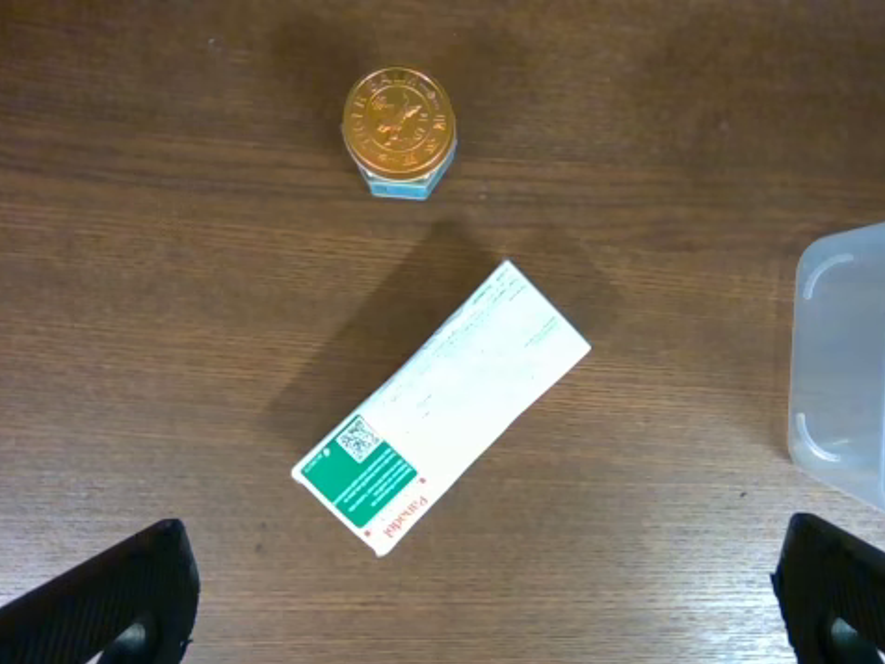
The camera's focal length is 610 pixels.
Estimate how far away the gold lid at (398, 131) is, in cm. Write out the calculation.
True size ~ 3.9 cm
Opposite edges: (398, 67), (398, 179)
Size in pixels = 179 - 67 = 112 px
Depth = focal length * true size / size in pixels = 610 * 3.9 / 112 = 21.2 cm
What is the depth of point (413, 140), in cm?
21.5
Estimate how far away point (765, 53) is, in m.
0.283
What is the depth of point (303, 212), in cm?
26.1
